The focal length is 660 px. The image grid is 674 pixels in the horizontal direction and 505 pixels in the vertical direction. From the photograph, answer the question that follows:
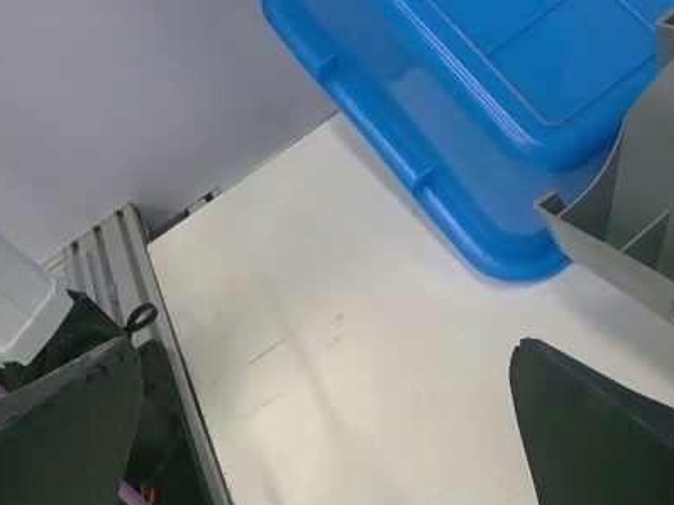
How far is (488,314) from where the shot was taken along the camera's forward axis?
43.0 cm

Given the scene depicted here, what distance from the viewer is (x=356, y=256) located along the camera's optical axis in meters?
0.513

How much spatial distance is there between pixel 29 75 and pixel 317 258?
1.029 ft

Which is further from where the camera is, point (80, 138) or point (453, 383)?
point (80, 138)

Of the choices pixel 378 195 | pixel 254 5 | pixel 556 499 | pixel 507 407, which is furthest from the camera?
pixel 254 5

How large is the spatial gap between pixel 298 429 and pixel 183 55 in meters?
0.386

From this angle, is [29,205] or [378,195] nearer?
[378,195]

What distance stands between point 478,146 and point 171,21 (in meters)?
0.365

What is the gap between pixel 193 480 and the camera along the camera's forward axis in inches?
17.27

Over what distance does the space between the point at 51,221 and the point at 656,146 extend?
1.925ft

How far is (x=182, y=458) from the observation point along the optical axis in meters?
0.453

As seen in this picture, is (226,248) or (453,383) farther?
(226,248)

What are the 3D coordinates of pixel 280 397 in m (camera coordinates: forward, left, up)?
(0.459, 0.040, -0.102)

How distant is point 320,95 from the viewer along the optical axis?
0.718m

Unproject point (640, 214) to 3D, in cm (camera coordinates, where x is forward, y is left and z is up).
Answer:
(30.6, -14.1, 1.7)

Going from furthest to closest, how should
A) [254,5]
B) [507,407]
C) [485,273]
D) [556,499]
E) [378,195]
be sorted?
[254,5] > [378,195] > [485,273] > [507,407] > [556,499]

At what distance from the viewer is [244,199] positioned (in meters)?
0.620

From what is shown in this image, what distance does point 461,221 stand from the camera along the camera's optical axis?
1.441 ft

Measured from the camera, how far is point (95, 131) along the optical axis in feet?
2.116

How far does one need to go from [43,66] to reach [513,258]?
44.6 centimetres

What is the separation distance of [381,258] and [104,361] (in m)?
0.383

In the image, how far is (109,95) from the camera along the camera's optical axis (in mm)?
630

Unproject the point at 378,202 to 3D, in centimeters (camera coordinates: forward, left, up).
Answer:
(54.0, -3.4, 4.0)
